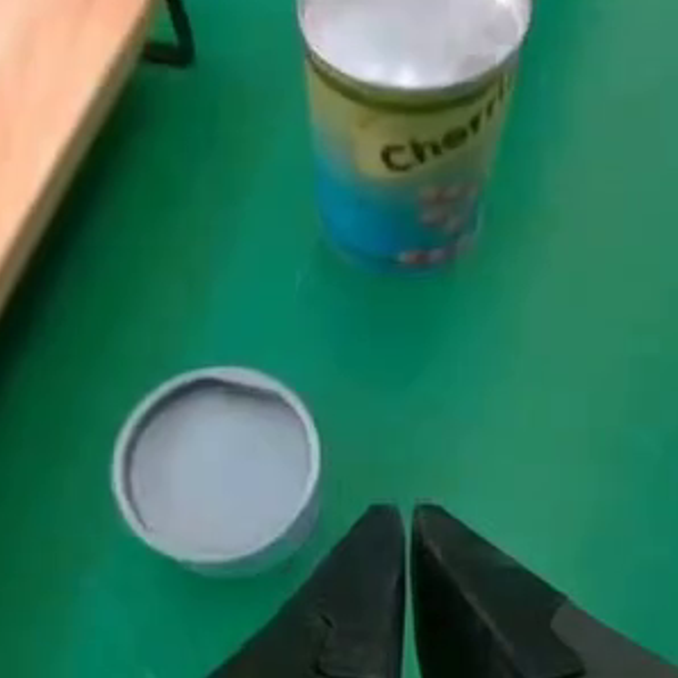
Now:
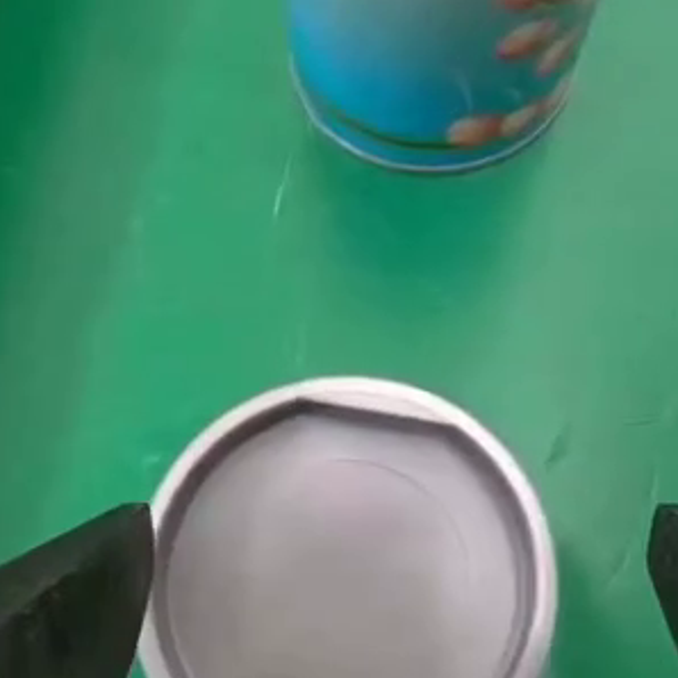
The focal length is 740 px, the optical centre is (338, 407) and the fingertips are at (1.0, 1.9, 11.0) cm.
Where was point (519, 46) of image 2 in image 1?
[434, 219]
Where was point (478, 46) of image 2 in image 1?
[410, 218]
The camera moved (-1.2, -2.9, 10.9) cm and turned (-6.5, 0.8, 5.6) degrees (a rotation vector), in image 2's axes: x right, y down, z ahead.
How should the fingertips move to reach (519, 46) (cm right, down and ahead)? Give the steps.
Match in image 1: (434, 219)
Lens distortion: small
With the camera's turn undone = (434, 219) rotated by (6.5, -0.8, -5.6) degrees = (403, 119)
Shift in x = 403 − 519 = -116 px
Pixels from centre = 403 − 338 = 65 px
Depth = (focal length × move right − pixels from centre × move ahead) / shift = (740 × (-1.2) − 65 × 10.9) / (-116) = (-888 − 708.5) / (-116) = -1596.5 / (-116) = 13.8 cm
Right of the camera = (x − centre x) × depth / focal length = (519 − 338) × 13.8 / 740 = 3.4 cm
Down from the camera = (y − centre y) × depth / focal length = (46 − 407) × 13.8 / 740 = -6.7 cm
From the fingertips = (right, down, depth) − fingertips = (3.4, -6.7, 13.8) − (1.0, 1.9, 11.0) = (2.4, -8.6, 2.8) cm
Between the fingers? no
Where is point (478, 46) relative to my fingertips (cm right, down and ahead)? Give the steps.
Match in image 1: (410, 218)
Lens distortion: small
With the camera's turn undone = (410, 218) rotated by (6.5, -0.8, -5.6) degrees = (378, 120)
Shift in x = 378 − 478 = -100 px
Pixels from centre = 378 − 338 = 40 px
Depth = (focal length × move right − pixels from centre × move ahead) / shift = (740 × (-1.2) − 40 × 10.9) / (-100) = (-888 − 436) / (-100) = -1324 / (-100) = 13.2 cm
Right of the camera = (x − centre x) × depth / focal length = (478 − 338) × 13.2 / 740 = 2.5 cm
Down from the camera = (y − centre y) × depth / focal length = (46 − 407) × 13.2 / 740 = -6.4 cm
From the fingertips = (right, down, depth) − fingertips = (2.5, -6.4, 13.2) − (1.0, 1.9, 11.0) = (1.5, -8.3, 2.2) cm
Between the fingers? no
